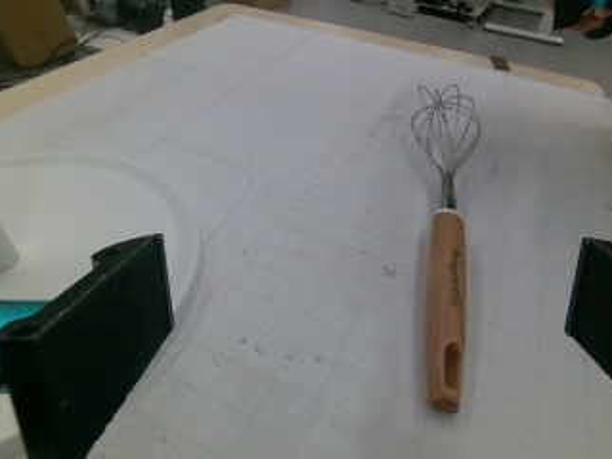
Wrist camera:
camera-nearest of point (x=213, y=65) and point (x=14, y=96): point (x=14, y=96)
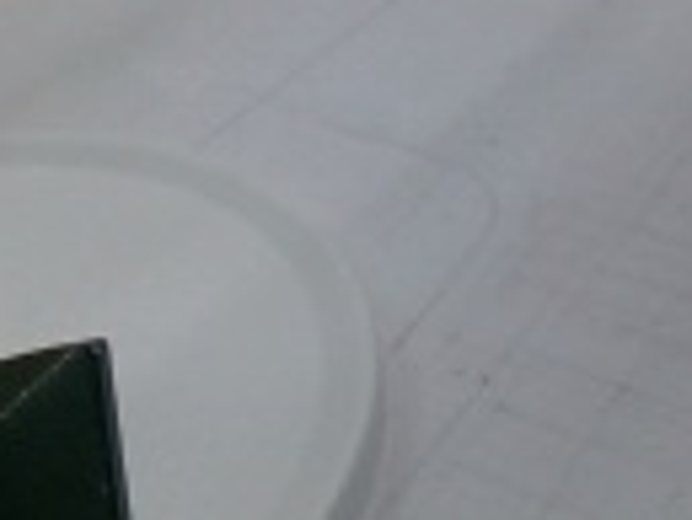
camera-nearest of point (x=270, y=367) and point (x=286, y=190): point (x=270, y=367)
